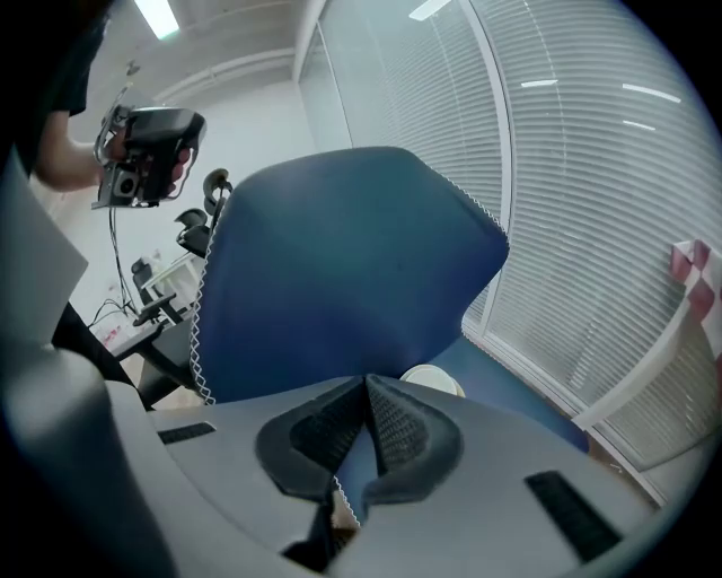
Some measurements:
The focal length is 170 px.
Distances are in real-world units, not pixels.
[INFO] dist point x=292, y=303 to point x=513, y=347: 93.2cm
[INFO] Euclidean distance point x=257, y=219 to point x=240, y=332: 12.0cm
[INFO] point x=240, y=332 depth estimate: 15.2cm
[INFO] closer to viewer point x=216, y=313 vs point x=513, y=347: point x=216, y=313
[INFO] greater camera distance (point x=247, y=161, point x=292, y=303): point x=247, y=161
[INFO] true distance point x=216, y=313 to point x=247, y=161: 240.5cm
